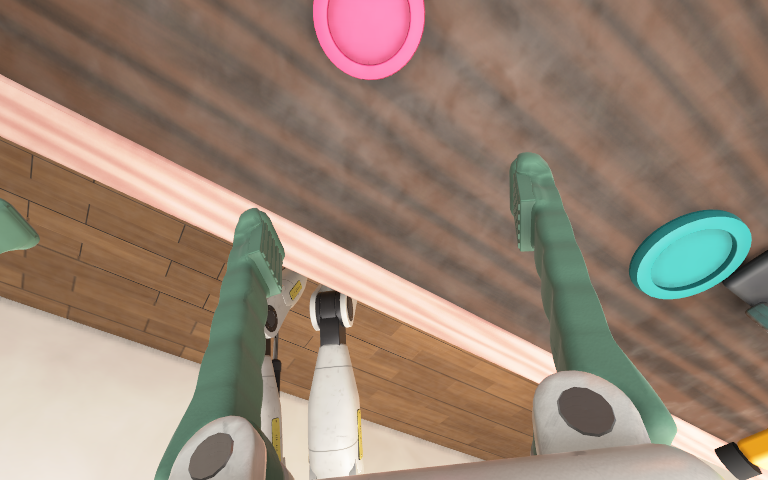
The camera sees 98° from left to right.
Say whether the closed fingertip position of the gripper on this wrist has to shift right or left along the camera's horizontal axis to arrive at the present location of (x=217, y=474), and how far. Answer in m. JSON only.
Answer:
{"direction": "left", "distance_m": 0.036}

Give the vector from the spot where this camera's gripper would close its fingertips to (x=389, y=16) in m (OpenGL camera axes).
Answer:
(0.002, 0.173, -0.109)

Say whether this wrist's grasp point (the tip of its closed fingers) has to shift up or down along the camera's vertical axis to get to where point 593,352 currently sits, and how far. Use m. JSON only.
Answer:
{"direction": "down", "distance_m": 0.041}

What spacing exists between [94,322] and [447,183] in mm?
1894

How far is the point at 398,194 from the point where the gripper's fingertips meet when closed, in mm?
211

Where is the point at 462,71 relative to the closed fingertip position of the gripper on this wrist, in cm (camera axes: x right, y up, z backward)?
(7.1, 14.1, -13.9)

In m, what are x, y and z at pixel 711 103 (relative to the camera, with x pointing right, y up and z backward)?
(0.322, 0.134, -0.332)

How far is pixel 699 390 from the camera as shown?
59.7 centimetres

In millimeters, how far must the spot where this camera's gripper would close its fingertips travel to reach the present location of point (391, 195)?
211

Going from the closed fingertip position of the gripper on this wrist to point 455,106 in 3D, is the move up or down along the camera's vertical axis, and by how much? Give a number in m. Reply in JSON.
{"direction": "up", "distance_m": 0.115}

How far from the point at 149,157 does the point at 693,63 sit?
539mm

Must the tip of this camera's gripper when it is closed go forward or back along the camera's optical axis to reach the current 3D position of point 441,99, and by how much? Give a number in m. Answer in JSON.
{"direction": "forward", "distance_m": 0.152}

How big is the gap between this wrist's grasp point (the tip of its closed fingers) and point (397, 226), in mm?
231

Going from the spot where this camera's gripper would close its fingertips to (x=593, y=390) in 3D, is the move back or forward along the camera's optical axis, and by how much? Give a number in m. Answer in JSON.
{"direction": "back", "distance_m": 0.110}

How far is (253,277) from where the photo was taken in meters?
0.14

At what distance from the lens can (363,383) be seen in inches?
72.12

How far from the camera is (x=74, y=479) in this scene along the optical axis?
1.20 metres

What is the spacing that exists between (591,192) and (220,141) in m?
0.41

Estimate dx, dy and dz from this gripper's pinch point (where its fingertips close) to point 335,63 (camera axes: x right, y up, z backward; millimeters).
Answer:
(-45, 140, -123)

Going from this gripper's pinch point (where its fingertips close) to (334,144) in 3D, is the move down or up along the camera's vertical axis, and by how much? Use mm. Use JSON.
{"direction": "up", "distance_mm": 83}
